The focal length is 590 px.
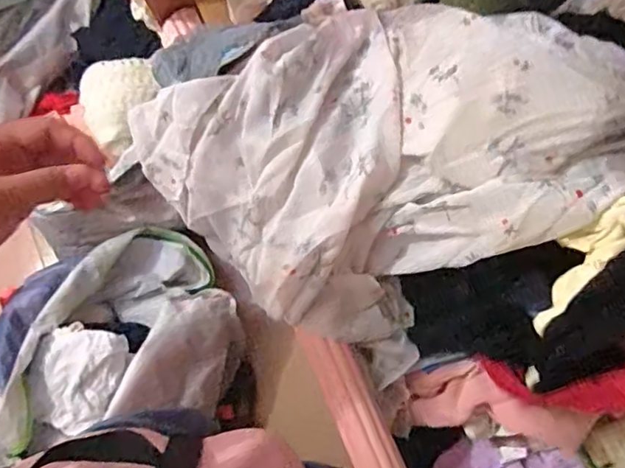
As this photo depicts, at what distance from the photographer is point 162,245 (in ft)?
4.33

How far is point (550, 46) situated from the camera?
534 mm

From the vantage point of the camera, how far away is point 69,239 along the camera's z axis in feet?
4.37

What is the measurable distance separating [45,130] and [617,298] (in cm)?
52.4

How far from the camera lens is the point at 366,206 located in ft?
1.90

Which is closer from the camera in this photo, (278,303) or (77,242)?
(278,303)

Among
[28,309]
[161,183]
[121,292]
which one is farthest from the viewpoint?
[121,292]

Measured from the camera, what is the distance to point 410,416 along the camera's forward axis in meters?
0.65

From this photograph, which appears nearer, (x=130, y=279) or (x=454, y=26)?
(x=454, y=26)

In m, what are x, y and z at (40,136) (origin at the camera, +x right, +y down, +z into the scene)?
(-0.174, -0.065, 0.408)

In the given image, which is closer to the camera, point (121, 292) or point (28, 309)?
point (28, 309)

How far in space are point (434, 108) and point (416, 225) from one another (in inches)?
4.60

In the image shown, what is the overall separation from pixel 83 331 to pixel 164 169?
603 mm

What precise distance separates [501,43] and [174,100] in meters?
0.33

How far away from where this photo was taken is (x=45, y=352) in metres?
1.14

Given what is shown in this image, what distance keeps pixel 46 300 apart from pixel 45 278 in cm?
5.1

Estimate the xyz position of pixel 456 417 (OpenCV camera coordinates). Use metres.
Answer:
(0.157, 0.197, 0.630)

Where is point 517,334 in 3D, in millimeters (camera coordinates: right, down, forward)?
(217, 106, 604)

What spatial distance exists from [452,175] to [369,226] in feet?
0.34

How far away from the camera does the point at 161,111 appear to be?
2.062ft

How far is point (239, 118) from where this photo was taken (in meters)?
0.60

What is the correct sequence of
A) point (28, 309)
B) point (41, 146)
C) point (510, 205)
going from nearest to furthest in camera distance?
point (41, 146)
point (510, 205)
point (28, 309)

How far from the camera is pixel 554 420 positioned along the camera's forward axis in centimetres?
60.0
